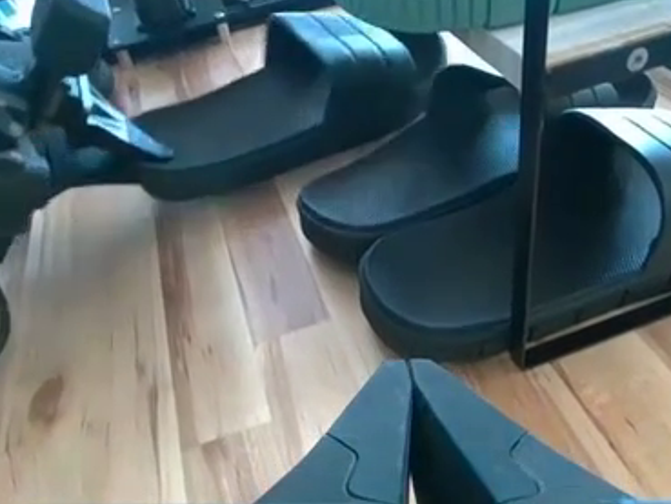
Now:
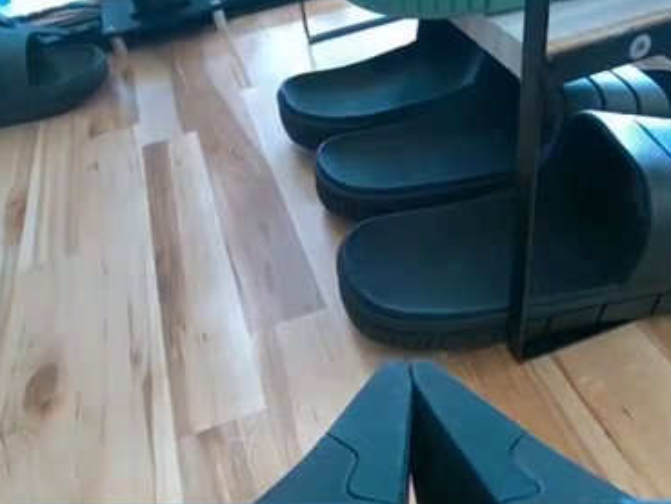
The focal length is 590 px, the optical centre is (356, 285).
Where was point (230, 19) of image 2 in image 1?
[233, 31]
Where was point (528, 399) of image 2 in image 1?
[530, 407]
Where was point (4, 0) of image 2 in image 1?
[10, 12]
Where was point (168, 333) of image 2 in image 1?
[173, 346]
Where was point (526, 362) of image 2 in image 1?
[529, 371]
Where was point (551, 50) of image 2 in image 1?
[550, 62]
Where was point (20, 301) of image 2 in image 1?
[26, 313]
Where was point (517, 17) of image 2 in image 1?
[517, 30]
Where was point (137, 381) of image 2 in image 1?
[142, 392]
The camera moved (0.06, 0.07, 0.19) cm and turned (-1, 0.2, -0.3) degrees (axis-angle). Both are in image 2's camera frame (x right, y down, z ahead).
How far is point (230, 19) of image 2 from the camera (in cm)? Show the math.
Same point in image 1: (233, 31)
Lens distortion: small
Corrected for the turn = (233, 31) rotated by (1, -0.2, 0.3) degrees = (231, 18)
Parallax in x = 231 − 230 = 1 px, too small to triangulate
Estimated depth ≈ 62.7 cm
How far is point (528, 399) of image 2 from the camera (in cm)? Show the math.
Same point in image 1: (530, 407)
Lens distortion: small
Corrected for the turn = (530, 407) rotated by (1, -0.2, 0.3) degrees = (527, 397)
Parallax in y = 397 − 399 = -2 px, too small to triangulate
Estimated depth ≈ 26.0 cm
